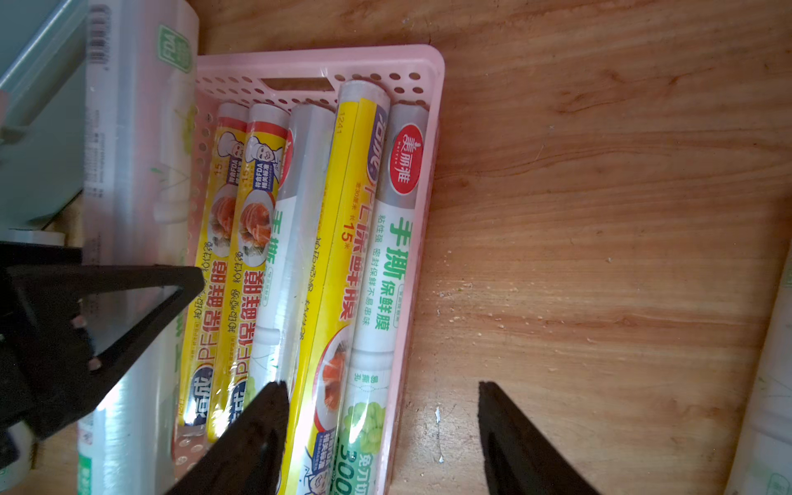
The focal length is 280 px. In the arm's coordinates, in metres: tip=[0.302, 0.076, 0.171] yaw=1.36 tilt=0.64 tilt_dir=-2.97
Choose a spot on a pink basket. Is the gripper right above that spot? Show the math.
Pink basket: pixel (408, 69)
Spot straight below the gripper: (437, 326)
Gap right in the picture ≈ -0.010 m
Gap up in the picture ≈ 0.175 m
Picture right, in the arm's axes = (cos(yaw), sin(yaw)) = (cos(1.36), sin(1.36)) = (0.209, 0.978)
Picture up, in the arm's axes = (-sin(yaw), cos(yaw)) = (-0.978, 0.209)
Move = gap right * picture right + gap up * picture up = -0.010 * (0.209, 0.978) + 0.175 * (-0.978, 0.209) = (-0.173, 0.027) m
Target = tip + move = (0.302, 0.076) + (-0.173, 0.027) = (0.129, 0.103) m
Distance to move = sqrt((-0.173)^2 + 0.027^2) = 0.175 m
Lined up (within 0.02 m)? 0.175 >= 0.02, so no
